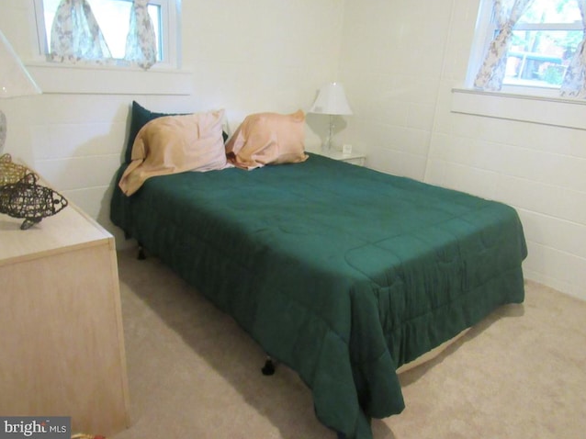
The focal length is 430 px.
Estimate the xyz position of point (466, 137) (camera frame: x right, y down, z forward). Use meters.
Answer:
(1.18, -0.56, 2.95)

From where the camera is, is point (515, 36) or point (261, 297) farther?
point (515, 36)

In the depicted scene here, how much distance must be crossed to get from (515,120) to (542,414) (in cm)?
174

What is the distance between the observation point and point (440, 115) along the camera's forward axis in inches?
120

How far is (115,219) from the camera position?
2.71 m

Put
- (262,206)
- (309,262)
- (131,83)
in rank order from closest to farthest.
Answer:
(309,262) < (262,206) < (131,83)

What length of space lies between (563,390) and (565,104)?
5.16ft

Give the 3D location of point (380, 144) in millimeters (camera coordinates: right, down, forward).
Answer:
(708, -604, 3492)

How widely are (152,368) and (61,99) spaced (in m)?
1.58

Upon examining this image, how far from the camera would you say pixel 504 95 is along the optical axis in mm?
2695

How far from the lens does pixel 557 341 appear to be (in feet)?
7.17

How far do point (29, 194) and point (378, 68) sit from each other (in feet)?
9.17

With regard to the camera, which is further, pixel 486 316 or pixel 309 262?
pixel 486 316

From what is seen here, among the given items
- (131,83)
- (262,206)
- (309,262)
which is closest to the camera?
(309,262)

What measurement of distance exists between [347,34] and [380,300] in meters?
2.76

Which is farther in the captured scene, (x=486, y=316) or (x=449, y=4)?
(x=449, y=4)

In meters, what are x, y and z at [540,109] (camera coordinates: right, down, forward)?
(1.47, -0.65, 2.57)

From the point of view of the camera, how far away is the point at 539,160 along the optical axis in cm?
264

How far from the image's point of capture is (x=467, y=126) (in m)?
2.93

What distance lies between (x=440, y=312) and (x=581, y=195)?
1389 mm

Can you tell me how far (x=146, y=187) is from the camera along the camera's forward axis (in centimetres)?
242

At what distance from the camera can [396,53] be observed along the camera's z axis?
327 cm

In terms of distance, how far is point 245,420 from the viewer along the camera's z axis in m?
1.60
